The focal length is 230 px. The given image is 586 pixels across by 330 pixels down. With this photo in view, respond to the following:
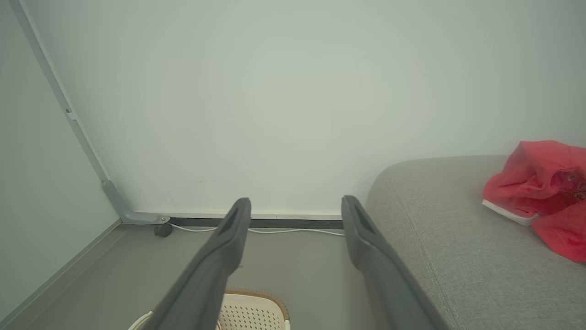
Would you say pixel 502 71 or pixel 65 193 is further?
pixel 65 193

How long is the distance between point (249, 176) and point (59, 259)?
671mm

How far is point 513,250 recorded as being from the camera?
0.846 feet

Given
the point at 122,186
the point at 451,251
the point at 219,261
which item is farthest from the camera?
the point at 122,186

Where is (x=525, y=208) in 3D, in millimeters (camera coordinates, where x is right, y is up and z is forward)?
(292, -33, 273)

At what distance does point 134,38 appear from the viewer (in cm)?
62.4

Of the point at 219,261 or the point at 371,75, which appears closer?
the point at 219,261

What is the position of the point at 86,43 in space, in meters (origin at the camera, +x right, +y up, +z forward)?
(-0.612, 0.413, 0.642)

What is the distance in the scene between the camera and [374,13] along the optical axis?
52.4 cm

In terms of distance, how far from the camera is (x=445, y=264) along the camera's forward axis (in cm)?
28.0

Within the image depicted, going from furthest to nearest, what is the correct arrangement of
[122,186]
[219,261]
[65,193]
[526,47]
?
[122,186] > [65,193] > [526,47] > [219,261]

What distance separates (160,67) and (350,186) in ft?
2.278

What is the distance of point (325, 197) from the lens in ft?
2.667

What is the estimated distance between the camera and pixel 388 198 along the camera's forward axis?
460mm

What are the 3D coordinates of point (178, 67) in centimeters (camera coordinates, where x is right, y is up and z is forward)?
(-33.0, 33.3, 65.0)

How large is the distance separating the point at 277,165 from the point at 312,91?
26.0 cm

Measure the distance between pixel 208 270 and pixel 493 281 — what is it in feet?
1.005

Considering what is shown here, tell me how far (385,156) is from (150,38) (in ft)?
2.489

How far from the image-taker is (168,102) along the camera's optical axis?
70.7cm

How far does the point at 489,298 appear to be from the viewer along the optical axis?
0.227 metres

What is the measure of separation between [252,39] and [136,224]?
91.8cm

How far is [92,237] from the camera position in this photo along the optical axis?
81.7 centimetres

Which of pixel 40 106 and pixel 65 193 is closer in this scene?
pixel 40 106
